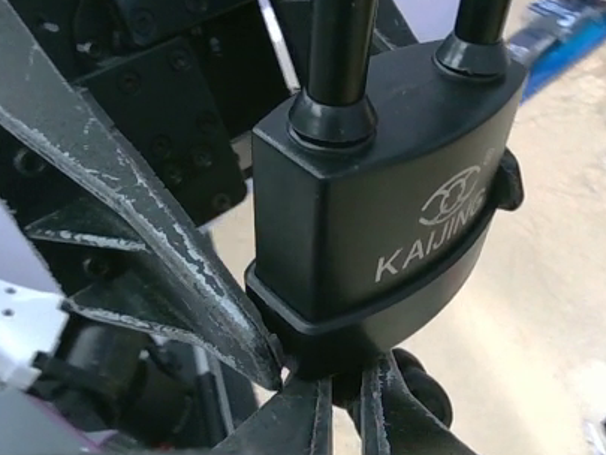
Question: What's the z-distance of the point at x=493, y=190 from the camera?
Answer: 12.2 cm

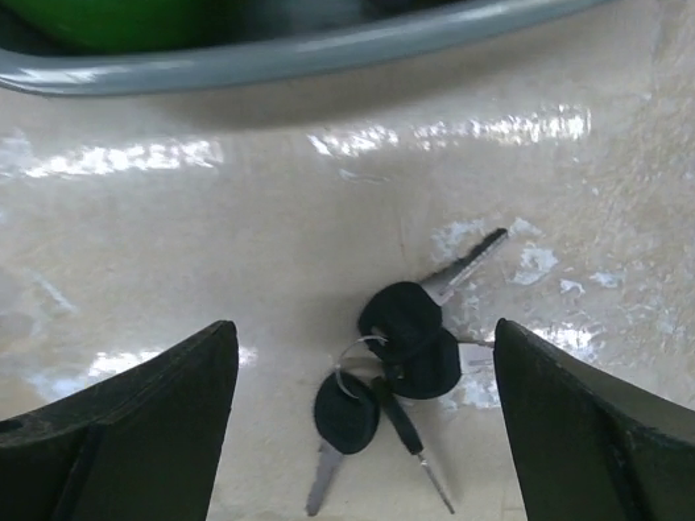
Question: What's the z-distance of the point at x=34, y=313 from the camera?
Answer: 19.9 cm

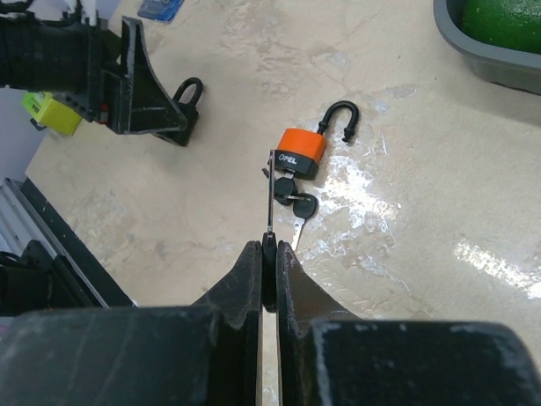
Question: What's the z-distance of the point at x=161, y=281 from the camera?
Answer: 38.8 cm

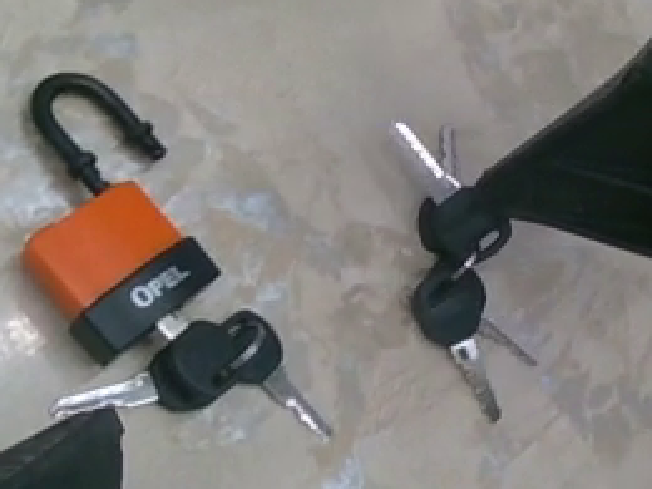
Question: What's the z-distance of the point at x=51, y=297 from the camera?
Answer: 30.4 cm

